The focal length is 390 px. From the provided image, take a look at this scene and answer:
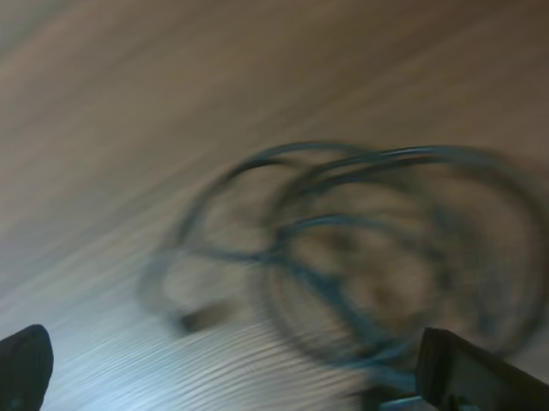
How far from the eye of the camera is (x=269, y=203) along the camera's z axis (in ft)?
0.762

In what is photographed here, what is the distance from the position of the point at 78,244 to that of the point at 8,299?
0.070 m

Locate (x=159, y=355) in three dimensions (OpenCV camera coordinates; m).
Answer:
(-0.068, 0.089, 0.225)

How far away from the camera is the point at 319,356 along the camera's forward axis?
0.202 meters

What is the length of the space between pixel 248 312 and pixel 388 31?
18.7 centimetres

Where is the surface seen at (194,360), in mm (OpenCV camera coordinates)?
(-46, 89, 219)

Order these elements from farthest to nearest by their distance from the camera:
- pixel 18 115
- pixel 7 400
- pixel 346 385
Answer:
pixel 18 115 > pixel 346 385 > pixel 7 400

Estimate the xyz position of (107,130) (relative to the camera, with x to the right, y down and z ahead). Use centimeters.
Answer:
(-12.7, -5.7, 28.4)

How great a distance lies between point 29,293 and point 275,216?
189 millimetres

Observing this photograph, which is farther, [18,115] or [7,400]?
[18,115]

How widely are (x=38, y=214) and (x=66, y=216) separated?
28mm

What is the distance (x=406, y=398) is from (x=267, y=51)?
0.219 meters

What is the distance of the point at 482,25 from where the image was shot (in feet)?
0.742

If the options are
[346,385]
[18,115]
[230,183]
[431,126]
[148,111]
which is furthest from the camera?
[18,115]

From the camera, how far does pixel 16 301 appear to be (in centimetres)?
26.5

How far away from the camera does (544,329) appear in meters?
0.181

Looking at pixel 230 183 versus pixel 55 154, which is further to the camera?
pixel 55 154

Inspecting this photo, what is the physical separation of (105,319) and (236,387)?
3.82 inches

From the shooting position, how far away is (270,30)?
0.266 meters

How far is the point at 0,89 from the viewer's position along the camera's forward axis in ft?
1.102

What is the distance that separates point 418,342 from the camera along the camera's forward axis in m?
0.192

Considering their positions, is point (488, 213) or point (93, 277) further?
point (93, 277)

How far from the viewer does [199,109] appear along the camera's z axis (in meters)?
0.265
